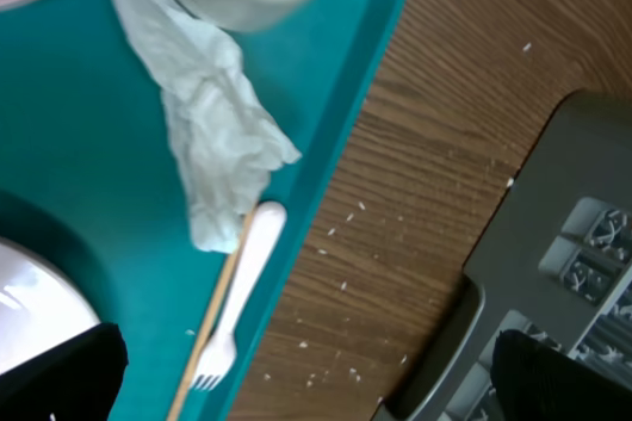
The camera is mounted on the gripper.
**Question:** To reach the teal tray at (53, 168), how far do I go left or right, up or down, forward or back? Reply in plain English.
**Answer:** Should be 13.6 cm to the left, 0.1 cm up and 12.2 cm forward.

